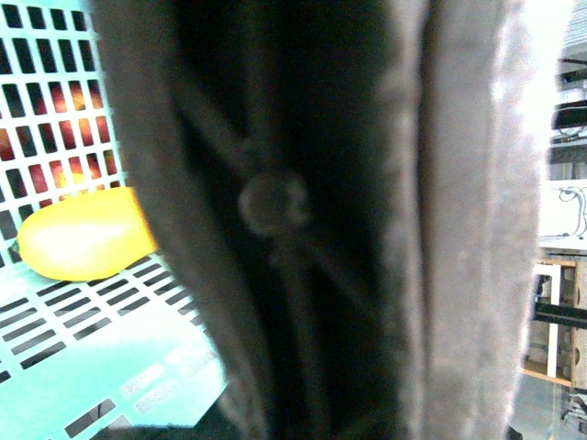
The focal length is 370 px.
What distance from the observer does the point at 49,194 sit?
0.901ft

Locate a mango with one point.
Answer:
(83,233)

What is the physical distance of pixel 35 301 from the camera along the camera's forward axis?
245mm

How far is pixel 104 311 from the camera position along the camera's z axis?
0.242m

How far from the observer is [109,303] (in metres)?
0.247

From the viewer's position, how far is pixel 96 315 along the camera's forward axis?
0.239 meters

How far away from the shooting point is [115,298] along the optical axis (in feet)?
0.827

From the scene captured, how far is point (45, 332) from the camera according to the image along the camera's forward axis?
226mm
